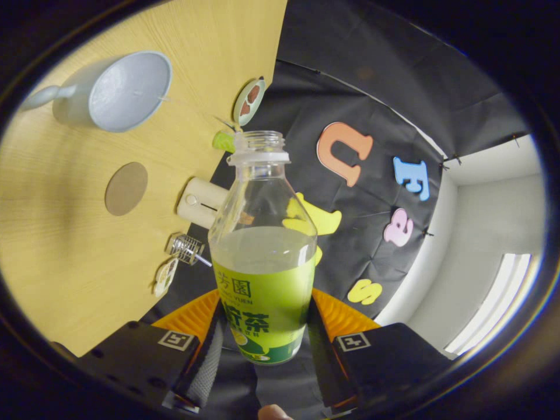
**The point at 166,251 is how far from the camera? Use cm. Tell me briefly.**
Roughly 65.0cm from the viewpoint.

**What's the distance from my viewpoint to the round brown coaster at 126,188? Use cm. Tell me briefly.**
28.5cm, roughly.

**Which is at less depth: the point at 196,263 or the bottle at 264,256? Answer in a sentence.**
The bottle at 264,256 is closer to the camera.

